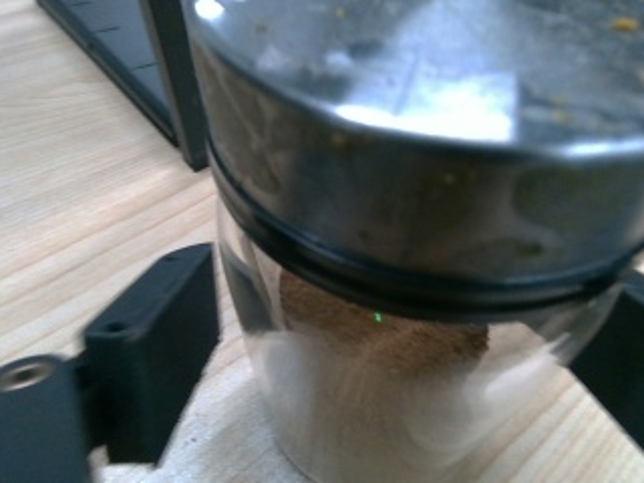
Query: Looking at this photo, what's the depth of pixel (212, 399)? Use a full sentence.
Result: In this image, the depth of pixel (212, 399) is roughly 96 mm.
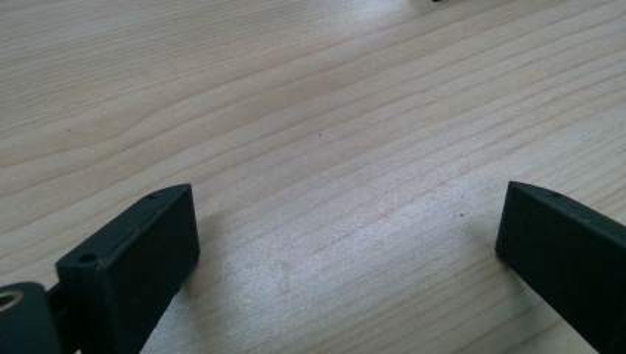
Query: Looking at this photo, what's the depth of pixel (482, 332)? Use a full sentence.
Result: In this image, the depth of pixel (482, 332) is roughly 115 mm.
